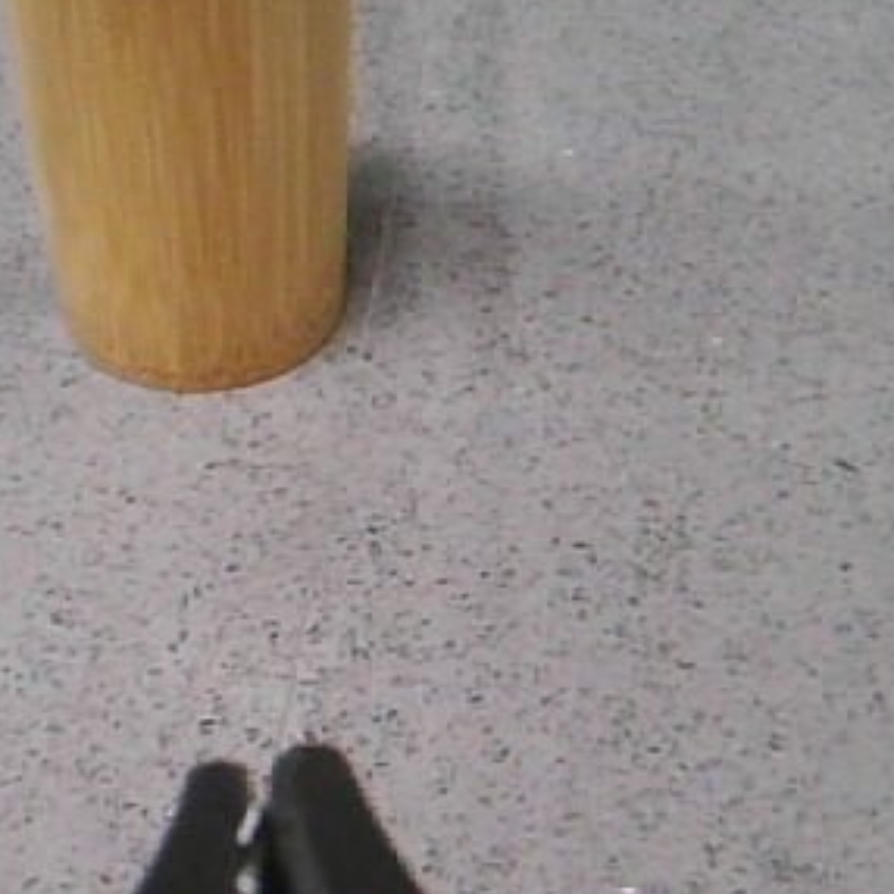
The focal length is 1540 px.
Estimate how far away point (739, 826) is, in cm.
30.2
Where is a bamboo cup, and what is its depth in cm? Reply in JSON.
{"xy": [164, 67], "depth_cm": 32.6}
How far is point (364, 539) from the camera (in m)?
0.36
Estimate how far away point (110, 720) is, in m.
0.32
